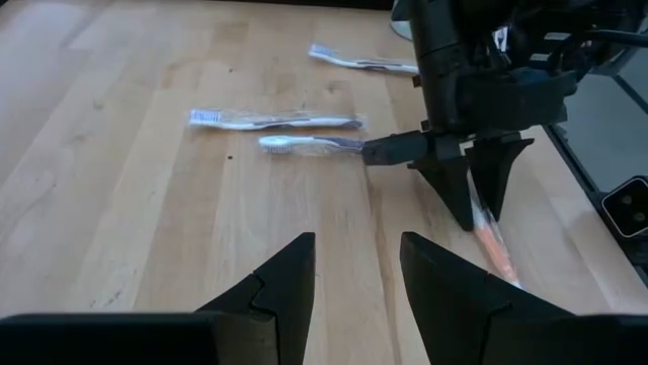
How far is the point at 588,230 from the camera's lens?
309 mm

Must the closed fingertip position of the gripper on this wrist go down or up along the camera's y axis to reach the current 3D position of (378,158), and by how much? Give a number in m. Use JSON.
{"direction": "up", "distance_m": 0.041}

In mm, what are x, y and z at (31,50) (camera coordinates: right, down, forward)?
(-367, -169, 405)

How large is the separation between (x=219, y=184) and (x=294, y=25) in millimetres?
309

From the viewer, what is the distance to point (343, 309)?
0.808ft

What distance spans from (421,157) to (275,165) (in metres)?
0.139

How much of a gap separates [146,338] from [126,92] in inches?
16.36

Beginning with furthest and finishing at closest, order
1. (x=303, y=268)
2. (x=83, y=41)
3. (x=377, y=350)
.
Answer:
(x=83, y=41) → (x=377, y=350) → (x=303, y=268)

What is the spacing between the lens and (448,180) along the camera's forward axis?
28.2 cm

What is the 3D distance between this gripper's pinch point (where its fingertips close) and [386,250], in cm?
17.8

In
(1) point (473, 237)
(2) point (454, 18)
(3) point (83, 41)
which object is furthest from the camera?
(3) point (83, 41)

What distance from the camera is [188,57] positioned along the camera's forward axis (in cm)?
42.4

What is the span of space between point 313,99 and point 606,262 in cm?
33.2

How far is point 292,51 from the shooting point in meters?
0.452

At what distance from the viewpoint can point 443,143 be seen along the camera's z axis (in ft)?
0.896

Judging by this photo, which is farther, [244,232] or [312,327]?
[244,232]

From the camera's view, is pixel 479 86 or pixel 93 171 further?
pixel 93 171

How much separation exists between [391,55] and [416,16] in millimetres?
205

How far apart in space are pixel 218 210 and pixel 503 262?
0.825 feet

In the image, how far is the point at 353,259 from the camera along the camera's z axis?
0.892 ft

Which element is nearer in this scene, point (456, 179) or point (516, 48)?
point (456, 179)

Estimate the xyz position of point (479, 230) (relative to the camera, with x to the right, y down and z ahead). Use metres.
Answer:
(0.139, 0.041, 0.296)

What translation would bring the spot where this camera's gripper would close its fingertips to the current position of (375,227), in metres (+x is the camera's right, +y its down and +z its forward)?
(0.033, 0.018, 0.182)

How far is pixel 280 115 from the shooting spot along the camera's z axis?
14.58 inches

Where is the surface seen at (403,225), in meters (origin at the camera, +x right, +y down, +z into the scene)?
(0.069, 0.036, 0.296)

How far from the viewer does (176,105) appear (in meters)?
0.367

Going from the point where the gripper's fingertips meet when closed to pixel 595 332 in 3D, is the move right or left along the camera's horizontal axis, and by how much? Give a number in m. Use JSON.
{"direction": "right", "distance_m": 0.021}
